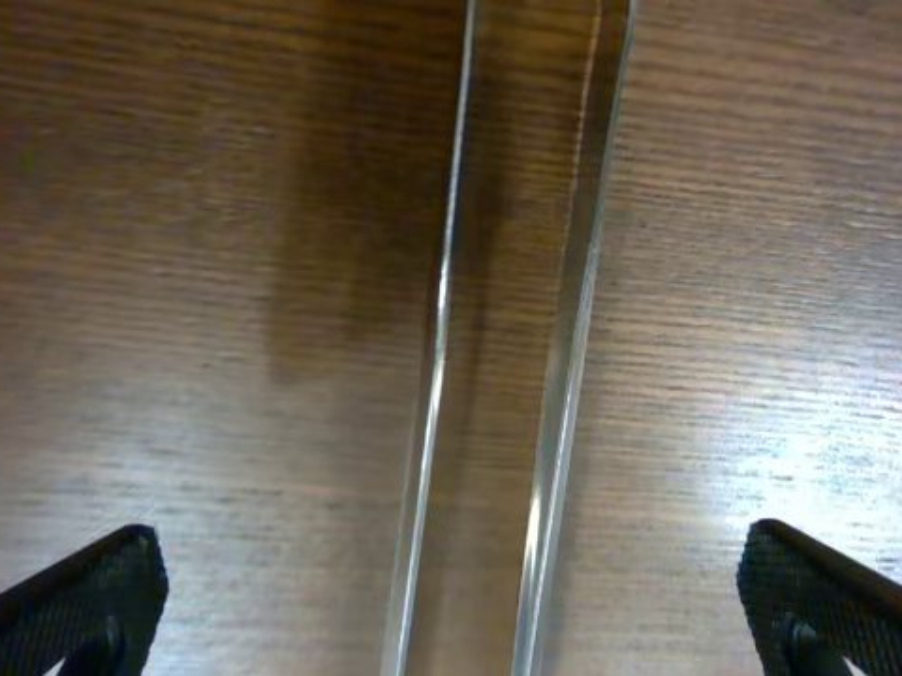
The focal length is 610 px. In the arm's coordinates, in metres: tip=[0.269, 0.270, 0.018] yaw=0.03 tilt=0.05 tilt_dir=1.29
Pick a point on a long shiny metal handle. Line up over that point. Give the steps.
Long shiny metal handle: at (602, 87)
Going straight down, the gripper lands at: (450, 443)
Gap right in the image ≈ 0.024 m
Gap up in the image ≈ 0.067 m
Image right, in the arm's axes = (cos(yaw), sin(yaw)) = (cos(0.03), sin(0.03)) = (1.000, 0.030)
Image up, in the arm's axes = (-sin(yaw), cos(yaw)) = (-0.030, 1.000)
Move = gap right × image right + gap up × image up = 0.024 × (1.000, 0.030) + 0.067 × (-0.030, 1.000) = (0.022, 0.068) m
New position = tip + move = (0.269, 0.270) + (0.022, 0.068) = (0.291, 0.338) m
Distance to move = √(0.022² + 0.068²) = 0.071 m
Lined up before the move (within 0.02 m)? 0.071 ≥ 0.02, so no
